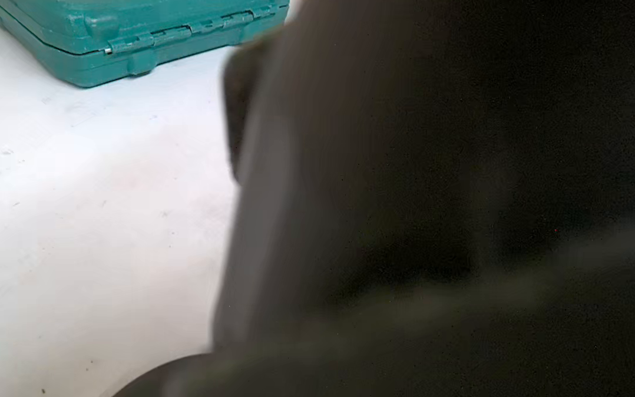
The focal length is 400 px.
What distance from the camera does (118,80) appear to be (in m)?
0.304

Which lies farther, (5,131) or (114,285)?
(5,131)

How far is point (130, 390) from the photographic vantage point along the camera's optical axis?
0.134m

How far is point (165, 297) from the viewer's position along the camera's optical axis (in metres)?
0.173

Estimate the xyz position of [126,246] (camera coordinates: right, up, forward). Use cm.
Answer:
(-9.9, -2.3, 18.8)

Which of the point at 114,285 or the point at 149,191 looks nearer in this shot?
the point at 114,285

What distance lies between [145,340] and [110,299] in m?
0.027

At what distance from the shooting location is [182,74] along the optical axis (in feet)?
1.090

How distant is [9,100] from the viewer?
25.3 cm

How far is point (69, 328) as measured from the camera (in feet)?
0.487

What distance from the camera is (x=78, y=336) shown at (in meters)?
0.148

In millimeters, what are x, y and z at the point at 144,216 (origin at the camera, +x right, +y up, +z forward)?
(-97, -9, 206)

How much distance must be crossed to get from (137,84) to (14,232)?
166mm

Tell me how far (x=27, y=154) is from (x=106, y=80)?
0.096m

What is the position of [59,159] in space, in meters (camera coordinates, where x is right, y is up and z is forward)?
(-0.160, 0.023, 0.223)

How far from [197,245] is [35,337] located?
85 millimetres

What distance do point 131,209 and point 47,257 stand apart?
0.051m

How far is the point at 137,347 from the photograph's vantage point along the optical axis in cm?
15.2

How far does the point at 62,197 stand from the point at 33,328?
8.2cm

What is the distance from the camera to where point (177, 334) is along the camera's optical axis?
0.161m
